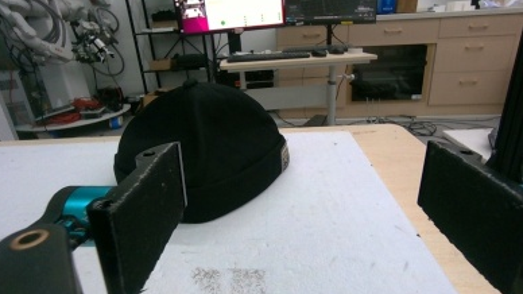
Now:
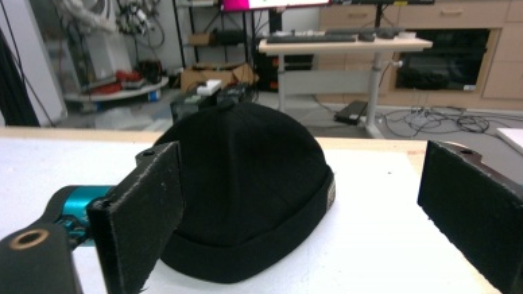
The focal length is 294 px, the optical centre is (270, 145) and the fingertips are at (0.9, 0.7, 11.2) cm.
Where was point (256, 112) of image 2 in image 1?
[217, 88]
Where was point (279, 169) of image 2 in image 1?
[238, 134]
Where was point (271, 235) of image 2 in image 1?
[233, 179]
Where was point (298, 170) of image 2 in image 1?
[254, 135]
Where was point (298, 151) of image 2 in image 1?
[254, 122]
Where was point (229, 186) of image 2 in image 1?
[196, 142]
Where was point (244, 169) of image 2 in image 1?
[208, 130]
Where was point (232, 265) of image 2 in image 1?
[202, 204]
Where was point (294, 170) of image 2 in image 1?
[251, 136]
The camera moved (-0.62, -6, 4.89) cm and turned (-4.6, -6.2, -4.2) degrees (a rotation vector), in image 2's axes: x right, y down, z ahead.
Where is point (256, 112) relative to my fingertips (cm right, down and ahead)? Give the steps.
In image 1: (217, 88)
Lens distortion: small
Corrected for the turn = (217, 88) rotated by (4.6, 6.2, 4.2) degrees = (254, 61)
Shift in y = 61 − 112 = -51 px
Pixels from centre = 61 − 145 = -84 px
Depth = (focal length × move down − pixels from centre × move ahead) / shift = (294 × (-6) − (-84) × 4.89) / (-51) = (-1764 − (-410.76)) / (-51) = -1353.24 / (-51) = 26.5 cm
Right of the camera = (x − centre x) × depth / focal length = (256 − 270) × 26.5 / 294 = -1.3 cm
Down from the camera = (y − centre y) × depth / focal length = (112 − 145) × 26.5 / 294 = -3.0 cm
From the fingertips = (right, down, depth) − fingertips = (-1.3, -3.0, 26.5) − (0.9, 0.7, 11.2) = (-2.2, -3.7, 15.3) cm
Between the fingers? no
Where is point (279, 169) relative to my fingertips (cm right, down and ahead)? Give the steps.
In image 1: (238, 134)
Lens distortion: small
Corrected for the turn = (238, 134) rotated by (4.6, 6.2, 4.2) degrees = (272, 109)
Shift in y = 109 − 169 = -60 px
Pixels from centre = 109 − 145 = -36 px
Depth = (focal length × move down − pixels from centre × move ahead) / shift = (294 × (-6) − (-36) × 4.89) / (-60) = (-1764 − (-176.04)) / (-60) = -1587.96 / (-60) = 26.5 cm
Right of the camera = (x − centre x) × depth / focal length = (279 − 270) × 26.5 / 294 = 0.8 cm
Down from the camera = (y − centre y) × depth / focal length = (169 − 145) × 26.5 / 294 = 2.2 cm
From the fingertips = (right, down, depth) − fingertips = (0.8, 2.2, 26.5) − (0.9, 0.7, 11.2) = (-0.1, 1.5, 15.3) cm
Between the fingers? no
